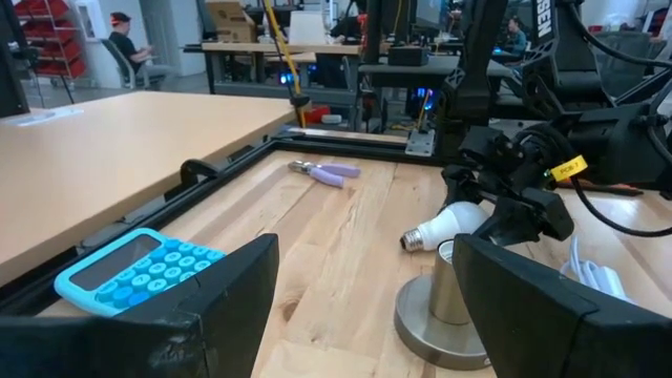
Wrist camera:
Say someone nudges the lightbulb located at (446, 225) straight toward the middle of the picture. Would it slide left or right? -> left
If the lightbulb located at (446, 225) had to be moved to sit on the centre marker, should it go right or left? -> left
